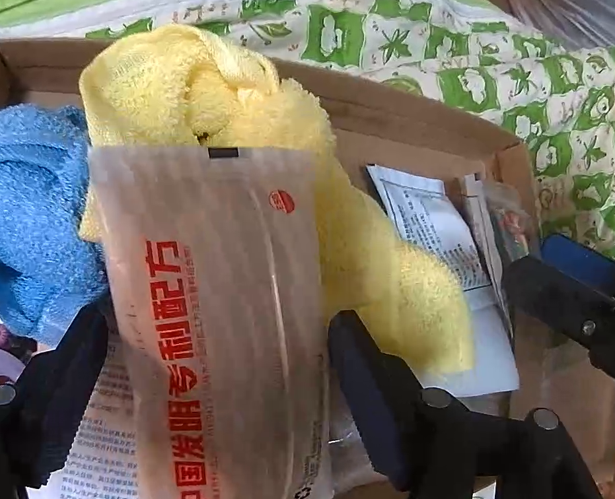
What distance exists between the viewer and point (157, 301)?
9.6cm

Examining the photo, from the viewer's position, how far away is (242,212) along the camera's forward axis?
11.1 centimetres

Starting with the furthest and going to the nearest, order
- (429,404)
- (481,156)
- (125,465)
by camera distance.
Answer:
(481,156)
(125,465)
(429,404)

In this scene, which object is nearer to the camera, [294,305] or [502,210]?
[294,305]

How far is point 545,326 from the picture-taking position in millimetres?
213

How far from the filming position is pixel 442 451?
2.66 inches

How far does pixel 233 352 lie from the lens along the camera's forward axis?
0.345 ft

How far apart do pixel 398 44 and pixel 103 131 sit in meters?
0.220

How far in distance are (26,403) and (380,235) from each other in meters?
0.135

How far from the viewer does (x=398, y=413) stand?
7.9 centimetres

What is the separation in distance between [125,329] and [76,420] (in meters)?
0.027

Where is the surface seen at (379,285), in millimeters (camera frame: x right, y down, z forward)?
(28, 14, 157)

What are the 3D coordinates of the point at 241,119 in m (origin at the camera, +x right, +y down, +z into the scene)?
(-0.021, -0.044, 0.131)

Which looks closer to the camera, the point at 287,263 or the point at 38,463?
the point at 38,463

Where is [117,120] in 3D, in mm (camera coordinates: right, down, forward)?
(-57, -39, 109)

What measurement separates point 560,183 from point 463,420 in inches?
10.46

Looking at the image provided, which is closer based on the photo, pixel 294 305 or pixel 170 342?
pixel 170 342

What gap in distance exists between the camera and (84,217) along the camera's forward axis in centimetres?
9.5

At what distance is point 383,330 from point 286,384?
5.3cm

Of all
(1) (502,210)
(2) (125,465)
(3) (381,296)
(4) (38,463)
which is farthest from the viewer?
(1) (502,210)

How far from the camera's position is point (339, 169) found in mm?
154

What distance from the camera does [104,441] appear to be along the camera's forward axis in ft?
0.339

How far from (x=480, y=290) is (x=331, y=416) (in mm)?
109
